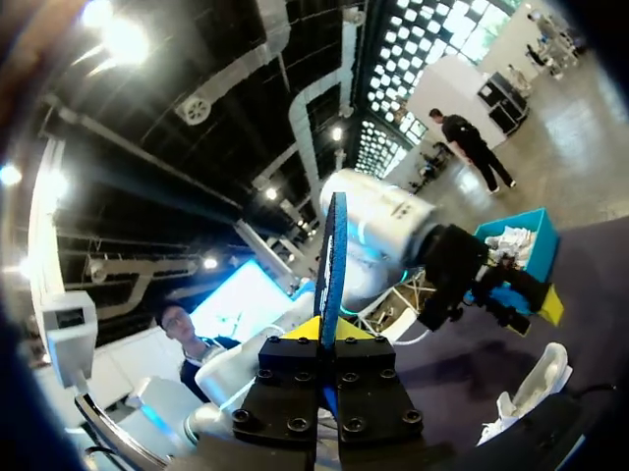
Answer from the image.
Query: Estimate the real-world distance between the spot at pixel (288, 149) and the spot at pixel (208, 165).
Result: about 2.66 meters
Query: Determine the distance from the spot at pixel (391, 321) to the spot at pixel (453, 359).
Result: about 2.11 meters
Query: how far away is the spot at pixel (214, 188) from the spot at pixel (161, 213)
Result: about 1.69 meters
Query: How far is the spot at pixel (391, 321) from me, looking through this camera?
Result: about 2.46 meters
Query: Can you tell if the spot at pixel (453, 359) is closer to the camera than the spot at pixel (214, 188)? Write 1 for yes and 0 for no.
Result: 1
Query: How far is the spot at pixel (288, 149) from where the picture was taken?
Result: about 6.11 meters
